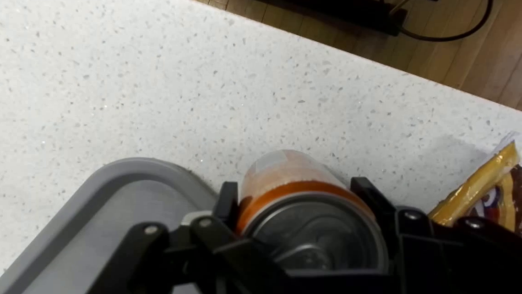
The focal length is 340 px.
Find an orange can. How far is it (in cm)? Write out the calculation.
Location: (305, 217)
Opposite edges: (239, 208), (371, 211)
Size in pixels = √((371 − 239)² + (211 − 208)²) = 132 px
Physical size ≈ 5.1 cm
Distance = focal length × physical size ÷ size in pixels = 340 × 5.1 ÷ 132 = 13.1 cm
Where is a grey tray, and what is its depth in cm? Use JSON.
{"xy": [142, 189], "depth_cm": 24.6}
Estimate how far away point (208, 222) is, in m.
0.123
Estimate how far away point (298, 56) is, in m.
0.220
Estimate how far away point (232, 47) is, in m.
0.223
